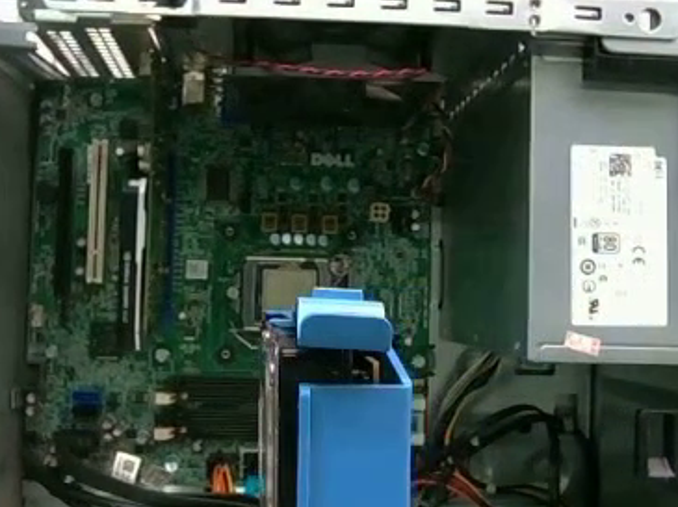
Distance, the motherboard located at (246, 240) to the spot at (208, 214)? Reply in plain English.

Just about 28 mm.

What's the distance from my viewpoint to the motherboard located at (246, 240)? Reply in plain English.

The camera is 446 mm from the motherboard located at (246, 240).

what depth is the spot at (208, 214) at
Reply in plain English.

Maybe 445 mm.

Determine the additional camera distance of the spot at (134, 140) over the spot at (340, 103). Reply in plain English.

About 78 mm further away.

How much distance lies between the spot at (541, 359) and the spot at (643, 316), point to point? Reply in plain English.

approx 49 mm

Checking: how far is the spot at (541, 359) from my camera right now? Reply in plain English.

It's roughly 319 mm from the lens.

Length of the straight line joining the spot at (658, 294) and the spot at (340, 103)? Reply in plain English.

Straight line: 168 mm.

